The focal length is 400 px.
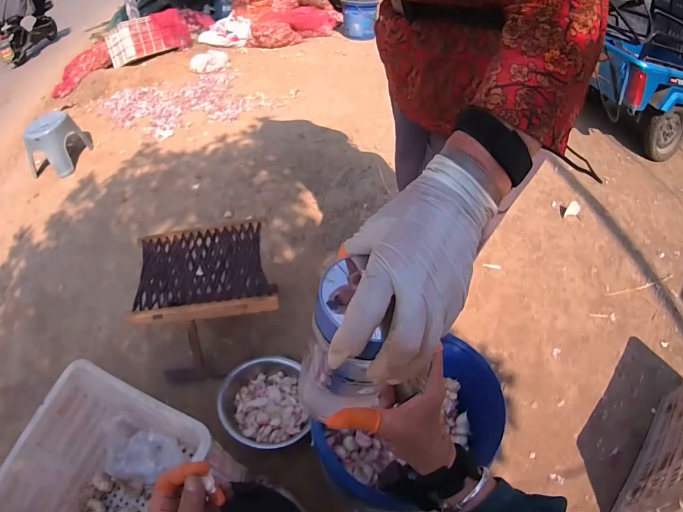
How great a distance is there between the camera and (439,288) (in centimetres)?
24.3

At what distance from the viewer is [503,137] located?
0.846ft

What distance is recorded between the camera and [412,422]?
31.3 centimetres

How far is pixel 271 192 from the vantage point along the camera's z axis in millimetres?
1542

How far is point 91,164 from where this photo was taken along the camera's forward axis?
1761 millimetres

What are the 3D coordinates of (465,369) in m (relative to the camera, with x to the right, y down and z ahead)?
(0.226, 0.202, 0.682)

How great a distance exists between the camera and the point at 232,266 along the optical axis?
0.886 metres

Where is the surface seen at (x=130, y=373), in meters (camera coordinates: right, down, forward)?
(-0.591, 0.342, 0.998)

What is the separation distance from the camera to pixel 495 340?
1.105 m

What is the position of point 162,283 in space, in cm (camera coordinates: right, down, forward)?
(-40.2, 6.5, 84.3)

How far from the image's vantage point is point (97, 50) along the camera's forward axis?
253.3cm

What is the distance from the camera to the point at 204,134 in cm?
186.0

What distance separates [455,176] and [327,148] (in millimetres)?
1613

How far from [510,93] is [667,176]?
234.4cm

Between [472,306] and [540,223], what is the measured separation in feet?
1.748

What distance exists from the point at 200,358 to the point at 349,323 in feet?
2.821
